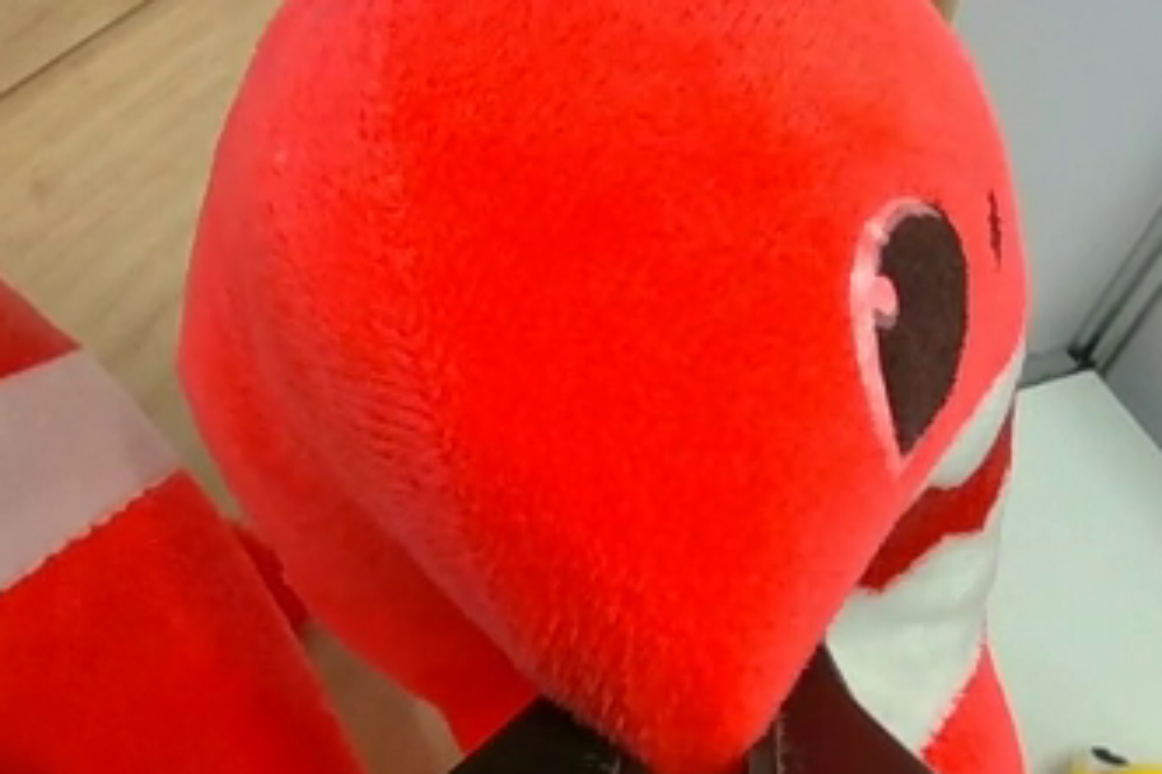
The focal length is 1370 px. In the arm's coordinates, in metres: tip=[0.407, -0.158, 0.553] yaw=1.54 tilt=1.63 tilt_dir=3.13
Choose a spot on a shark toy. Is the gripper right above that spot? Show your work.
Shark toy: pixel (603, 302)
Where the gripper would land: (702, 619)
Gap right in the picture ≈ -0.020 m
Gap up in the picture ≈ -0.006 m, ignoring height (the point only appears above the landing spot because of the viewpoint)
Picture right, in the arm's axes = (cos(yaw), sin(yaw)) = (cos(1.54), sin(1.54)) = (0.031, 1.000)
Picture up, in the arm's axes = (-sin(yaw), cos(yaw)) = (-1.000, 0.031)
Move = gap right · picture right + gap up · picture up = -0.020 · (0.031, 1.000) + (-0.006) · (-1.000, 0.031) = (0.005, -0.020) m
Target = tip + move = (0.407, -0.158) + (0.005, -0.020) = (0.412, -0.178) m
Distance to move = √(0.005² + (-0.020)²) = 0.021 m
Lined up (within 0.02 m)? 0.021 ≥ 0.02, so no
